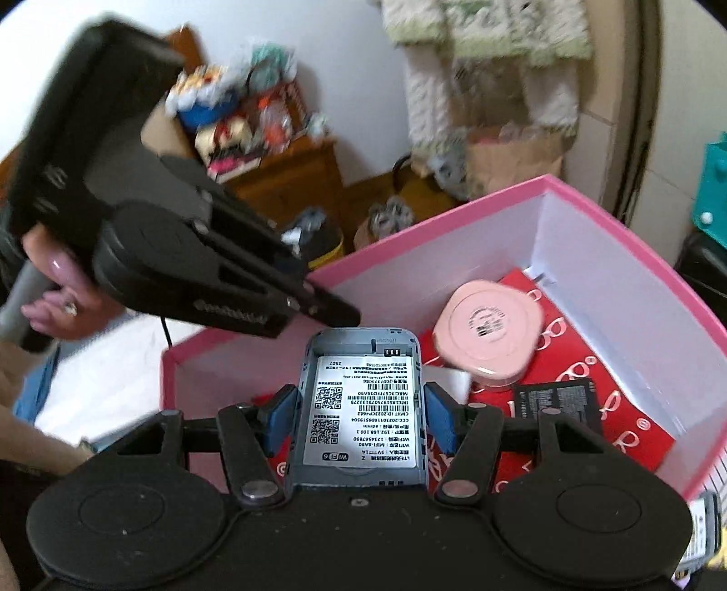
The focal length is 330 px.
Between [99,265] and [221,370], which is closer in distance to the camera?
[99,265]

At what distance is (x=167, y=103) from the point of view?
2.736 feet

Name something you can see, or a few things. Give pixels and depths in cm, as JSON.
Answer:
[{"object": "grey router", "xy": [361, 409], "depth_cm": 13.5}]

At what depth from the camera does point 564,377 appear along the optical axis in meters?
0.212

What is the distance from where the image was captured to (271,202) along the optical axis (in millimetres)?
1045

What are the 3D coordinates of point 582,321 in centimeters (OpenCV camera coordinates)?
(17.7, 0.7, 22.6)

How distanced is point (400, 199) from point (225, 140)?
0.776 m

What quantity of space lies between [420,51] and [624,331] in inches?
31.42

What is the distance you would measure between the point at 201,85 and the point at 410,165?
1031 millimetres

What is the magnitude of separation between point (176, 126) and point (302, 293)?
1.170m

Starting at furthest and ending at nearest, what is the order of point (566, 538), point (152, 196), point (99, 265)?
point (152, 196) → point (99, 265) → point (566, 538)

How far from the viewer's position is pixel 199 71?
32.88 inches

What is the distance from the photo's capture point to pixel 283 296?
0.142 m

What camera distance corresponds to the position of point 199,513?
0.150 ft

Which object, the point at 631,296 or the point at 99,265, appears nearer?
the point at 99,265

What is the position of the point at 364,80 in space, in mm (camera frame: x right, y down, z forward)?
(23, -970, 1168)

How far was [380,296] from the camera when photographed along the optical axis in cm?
22.3

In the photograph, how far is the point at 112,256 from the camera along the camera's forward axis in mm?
82
